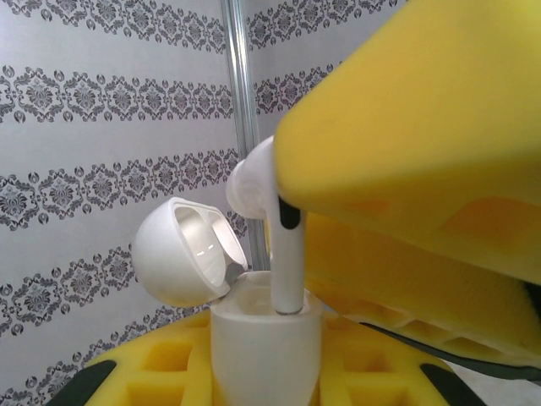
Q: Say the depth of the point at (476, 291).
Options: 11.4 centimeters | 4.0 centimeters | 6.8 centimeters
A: 6.8 centimeters
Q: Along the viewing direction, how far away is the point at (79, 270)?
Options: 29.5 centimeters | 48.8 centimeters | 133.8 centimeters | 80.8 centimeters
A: 48.8 centimeters
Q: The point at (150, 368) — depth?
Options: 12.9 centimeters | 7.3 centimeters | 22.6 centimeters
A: 7.3 centimeters
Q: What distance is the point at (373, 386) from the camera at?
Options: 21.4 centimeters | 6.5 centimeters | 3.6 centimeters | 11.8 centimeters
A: 6.5 centimeters
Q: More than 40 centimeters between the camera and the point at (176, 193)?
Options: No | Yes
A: Yes
